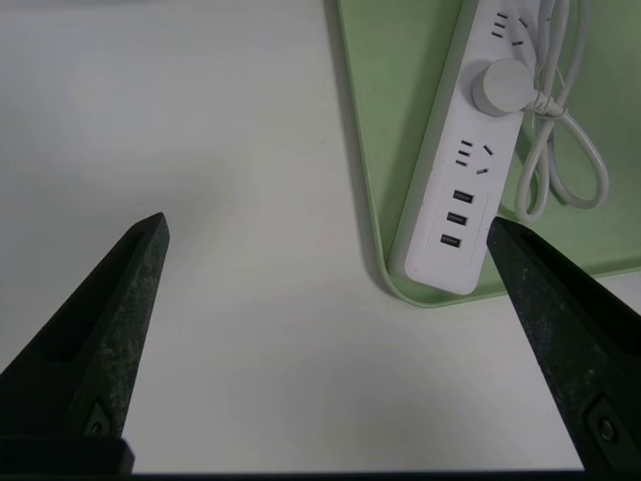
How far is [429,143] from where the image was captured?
11.02 inches

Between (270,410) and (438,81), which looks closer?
(270,410)

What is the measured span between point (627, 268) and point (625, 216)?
0.04 m

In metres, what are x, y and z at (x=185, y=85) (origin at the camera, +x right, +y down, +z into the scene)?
(-0.087, -0.100, 0.273)

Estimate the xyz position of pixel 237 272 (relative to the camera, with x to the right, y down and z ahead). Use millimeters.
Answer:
(-54, 21, 274)

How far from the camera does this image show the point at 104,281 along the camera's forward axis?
0.296 ft

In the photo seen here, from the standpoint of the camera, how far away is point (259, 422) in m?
0.27

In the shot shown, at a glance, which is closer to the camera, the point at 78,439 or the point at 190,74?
the point at 78,439

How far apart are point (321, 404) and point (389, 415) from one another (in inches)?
1.84

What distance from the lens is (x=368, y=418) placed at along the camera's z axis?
11.23 inches

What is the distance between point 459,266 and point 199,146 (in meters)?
0.18

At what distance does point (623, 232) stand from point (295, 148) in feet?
0.80

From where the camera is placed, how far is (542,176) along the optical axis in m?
0.30

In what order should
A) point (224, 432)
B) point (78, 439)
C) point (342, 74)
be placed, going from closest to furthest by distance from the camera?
point (78, 439)
point (224, 432)
point (342, 74)

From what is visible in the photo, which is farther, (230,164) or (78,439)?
(230,164)

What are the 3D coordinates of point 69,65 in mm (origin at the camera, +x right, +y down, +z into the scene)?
(-159, -111, 261)

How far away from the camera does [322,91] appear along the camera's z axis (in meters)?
0.29

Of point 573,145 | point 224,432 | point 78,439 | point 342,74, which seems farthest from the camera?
point 573,145

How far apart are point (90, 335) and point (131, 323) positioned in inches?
0.64

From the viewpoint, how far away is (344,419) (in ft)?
0.93

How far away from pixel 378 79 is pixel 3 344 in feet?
0.96

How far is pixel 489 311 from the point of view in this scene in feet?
0.99

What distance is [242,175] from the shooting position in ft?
0.91
